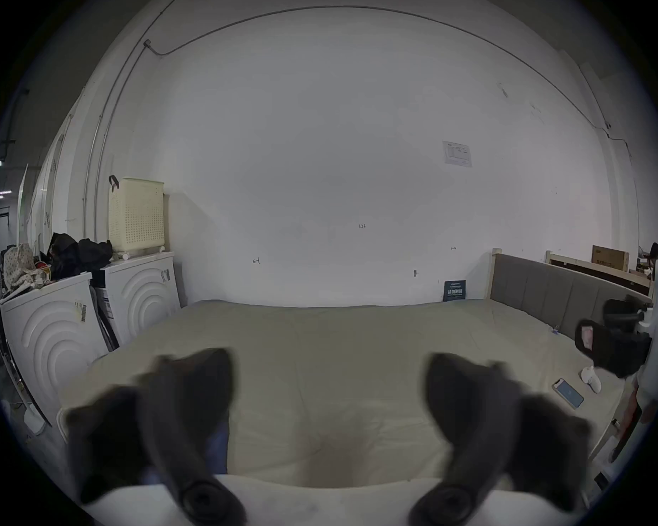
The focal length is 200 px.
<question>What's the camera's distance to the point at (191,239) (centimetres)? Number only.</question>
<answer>119.5</answer>
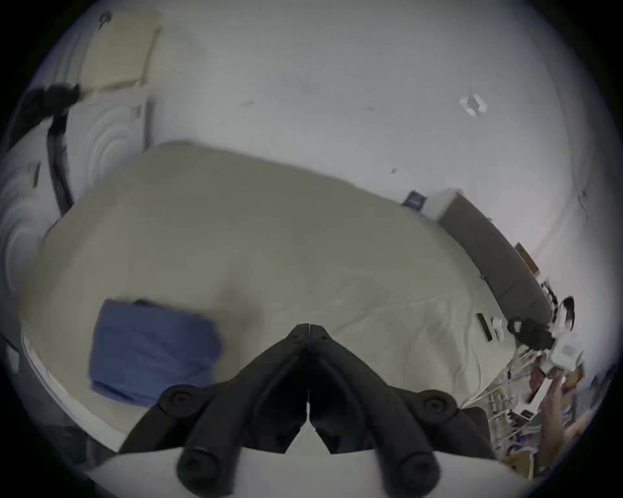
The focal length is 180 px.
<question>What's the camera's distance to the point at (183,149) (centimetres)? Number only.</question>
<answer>66.5</answer>
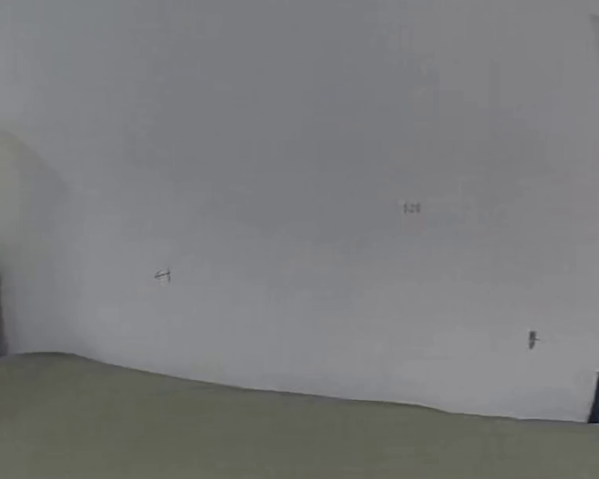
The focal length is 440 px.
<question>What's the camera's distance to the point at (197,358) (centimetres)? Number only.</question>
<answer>114.9</answer>
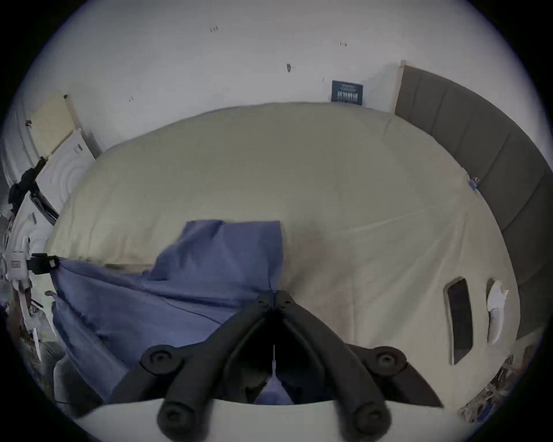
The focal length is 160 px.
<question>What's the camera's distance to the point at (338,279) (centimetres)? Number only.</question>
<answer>17.6</answer>
